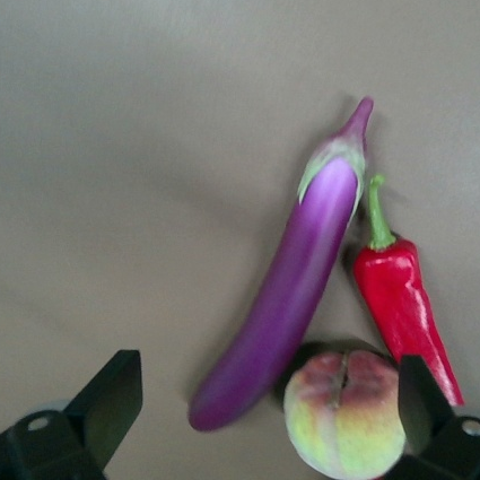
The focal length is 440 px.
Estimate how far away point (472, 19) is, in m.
0.264
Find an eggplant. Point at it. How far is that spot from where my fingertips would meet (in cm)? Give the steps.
Where the fingertips would meet: at (270, 379), depth ≈ 16.4 cm
Eggplant: at (293, 277), depth ≈ 26.8 cm
Ahead = object depth − fingertip depth = 26.8 − 16.4 = 10.4 cm
Right of the fingertips ≈ 0.7 cm
Down from the fingertips ≈ -2.4 cm
Straight-line distance = √(ahead² + right² + down²) = √(10.4² + 0.7² + (-2.4)²) = 10.7 cm
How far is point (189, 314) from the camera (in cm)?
31.7
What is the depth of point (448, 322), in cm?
30.0
